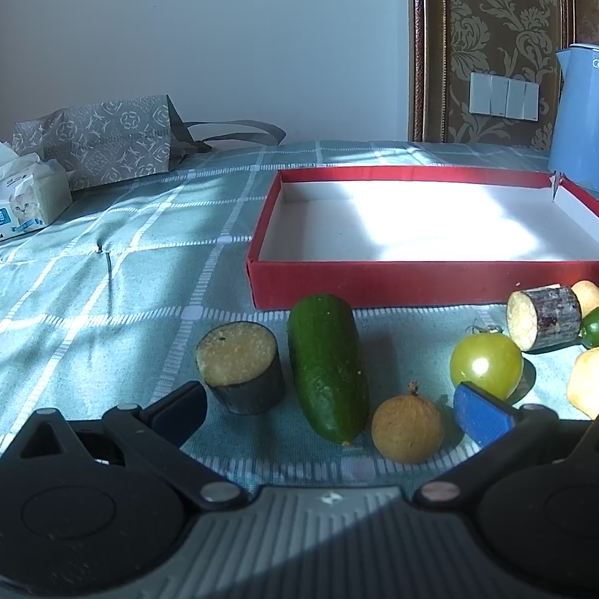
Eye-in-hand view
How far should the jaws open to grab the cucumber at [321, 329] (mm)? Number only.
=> 29
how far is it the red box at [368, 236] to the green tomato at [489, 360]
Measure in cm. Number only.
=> 17.1
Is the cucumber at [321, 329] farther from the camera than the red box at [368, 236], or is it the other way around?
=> red box
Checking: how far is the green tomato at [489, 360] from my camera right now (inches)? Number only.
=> 5.9
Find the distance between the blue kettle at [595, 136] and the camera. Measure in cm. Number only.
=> 42.7
